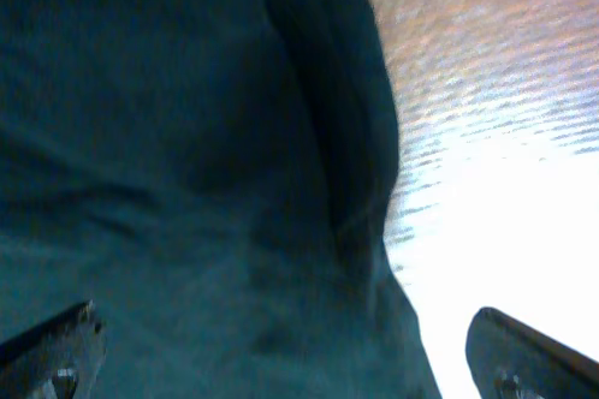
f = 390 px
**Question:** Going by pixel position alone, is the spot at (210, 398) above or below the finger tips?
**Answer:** The spot at (210, 398) appears below the finger tips in the 2D image.

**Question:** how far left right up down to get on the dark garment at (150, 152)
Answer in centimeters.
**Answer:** 4.1 cm left and 2.9 cm up, then it's aligned.

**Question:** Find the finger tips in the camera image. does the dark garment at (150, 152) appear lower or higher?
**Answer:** In the camera image, the dark garment at (150, 152) appears higher than the finger tips.

